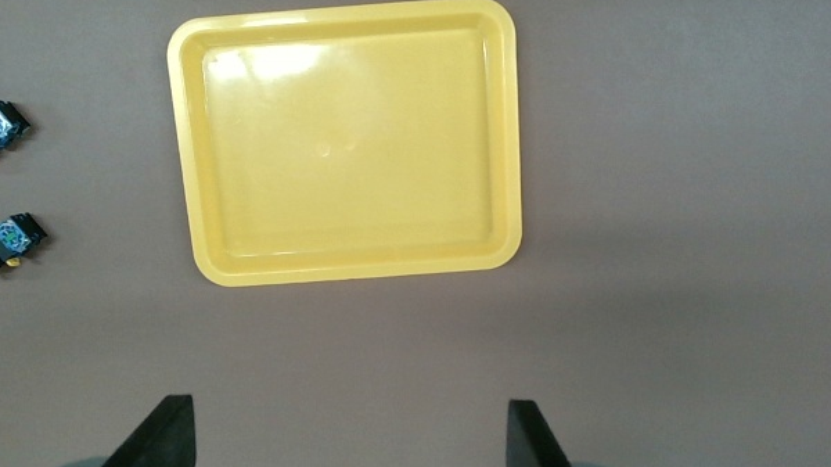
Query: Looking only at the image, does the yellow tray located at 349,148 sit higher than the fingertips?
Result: Yes
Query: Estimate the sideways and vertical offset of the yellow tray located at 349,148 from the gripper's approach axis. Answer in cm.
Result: 2.8 centimetres to the left, 8.1 centimetres up
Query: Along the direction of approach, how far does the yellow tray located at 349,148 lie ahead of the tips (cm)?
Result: Approximately 40.2 centimetres
